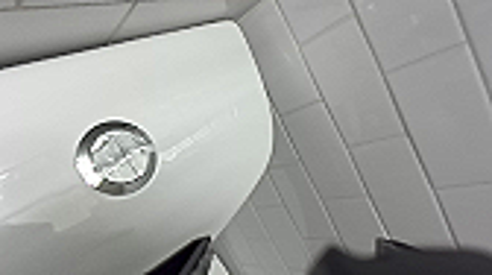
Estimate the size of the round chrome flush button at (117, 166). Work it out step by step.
True size ≈ 5.9 cm
Opposite edges: (117, 121), (117, 194)
Size in the image = 194 − 121 = 73 px
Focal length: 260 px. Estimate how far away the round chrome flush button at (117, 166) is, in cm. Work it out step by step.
Distance = focal length × true size ÷ size in the image = 260 × 5.9 ÷ 73 = 21.0 cm
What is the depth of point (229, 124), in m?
0.292
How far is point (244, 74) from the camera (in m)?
0.332
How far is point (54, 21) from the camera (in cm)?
17.9
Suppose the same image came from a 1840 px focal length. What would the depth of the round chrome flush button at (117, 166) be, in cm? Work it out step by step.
Distance = focal length × true size ÷ size in the image = 1840 × 5.9 ÷ 73 = 148.7 cm
